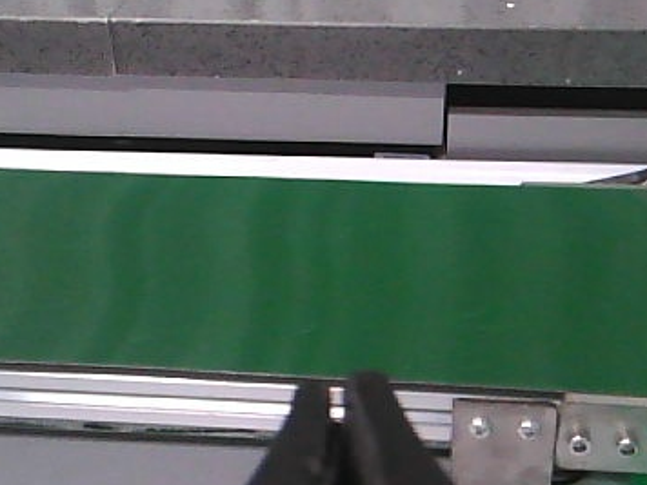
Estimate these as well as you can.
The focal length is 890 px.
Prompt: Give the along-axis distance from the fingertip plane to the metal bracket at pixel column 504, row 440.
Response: Around 0.146 m to go.

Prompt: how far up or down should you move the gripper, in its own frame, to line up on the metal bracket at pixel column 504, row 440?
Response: It's 0.104 m down in the gripper's frame.

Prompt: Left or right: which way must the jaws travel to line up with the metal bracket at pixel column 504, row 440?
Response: Right, no doubt.

